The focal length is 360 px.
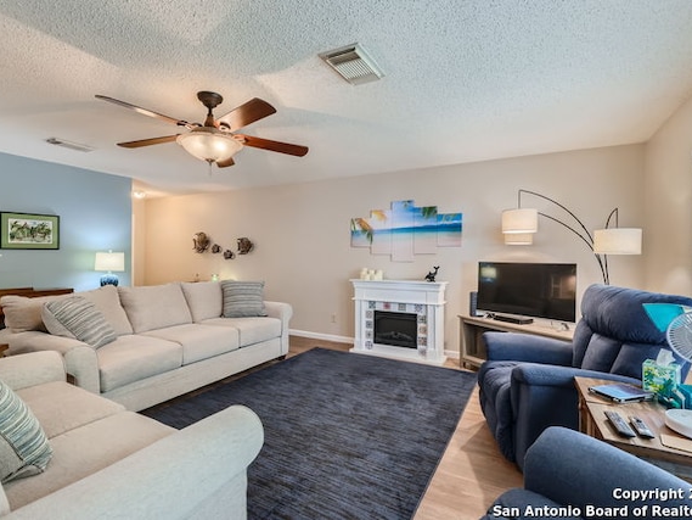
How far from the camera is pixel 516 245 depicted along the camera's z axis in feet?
13.3

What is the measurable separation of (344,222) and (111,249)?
332 centimetres

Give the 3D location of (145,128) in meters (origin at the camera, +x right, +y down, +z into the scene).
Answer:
(-1.82, -1.19, 3.21)

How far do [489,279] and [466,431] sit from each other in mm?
1911

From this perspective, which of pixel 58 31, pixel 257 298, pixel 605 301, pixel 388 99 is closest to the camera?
pixel 58 31

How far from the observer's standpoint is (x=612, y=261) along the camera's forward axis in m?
3.70

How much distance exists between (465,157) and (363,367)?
8.63 feet

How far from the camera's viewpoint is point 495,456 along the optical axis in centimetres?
223

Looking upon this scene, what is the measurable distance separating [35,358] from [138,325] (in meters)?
1.35

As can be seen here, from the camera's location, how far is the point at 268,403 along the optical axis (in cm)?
294

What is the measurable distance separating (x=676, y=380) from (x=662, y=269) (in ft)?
7.01

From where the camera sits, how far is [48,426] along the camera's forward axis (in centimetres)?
149

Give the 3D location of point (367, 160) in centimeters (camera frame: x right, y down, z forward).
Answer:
(25, -117, 424)

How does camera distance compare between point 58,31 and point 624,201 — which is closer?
point 58,31

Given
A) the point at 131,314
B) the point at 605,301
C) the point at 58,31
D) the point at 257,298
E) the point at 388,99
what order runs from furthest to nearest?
the point at 257,298, the point at 131,314, the point at 388,99, the point at 605,301, the point at 58,31

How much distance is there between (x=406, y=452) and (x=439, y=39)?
239cm

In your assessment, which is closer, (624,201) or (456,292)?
(624,201)

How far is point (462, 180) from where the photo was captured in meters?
4.38

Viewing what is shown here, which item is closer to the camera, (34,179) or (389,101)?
(389,101)

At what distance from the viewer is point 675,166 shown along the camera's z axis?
2.83 metres

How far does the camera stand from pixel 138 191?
6.00 m

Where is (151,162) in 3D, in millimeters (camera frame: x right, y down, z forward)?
(-2367, -1181, 4307)

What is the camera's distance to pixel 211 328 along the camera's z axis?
3457mm
